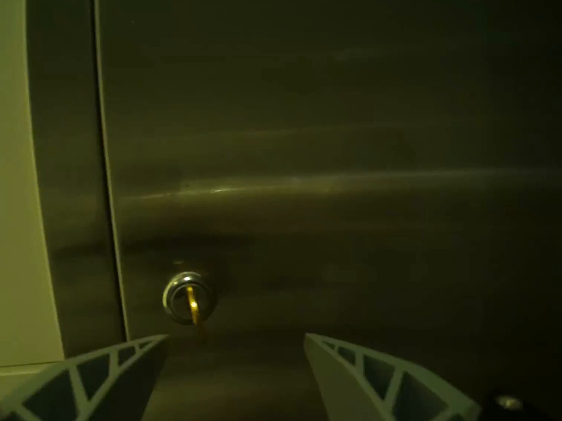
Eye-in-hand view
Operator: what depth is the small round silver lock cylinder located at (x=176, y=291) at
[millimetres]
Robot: Around 140 millimetres.
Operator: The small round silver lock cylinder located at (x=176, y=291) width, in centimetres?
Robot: I'd say 2.1 centimetres.
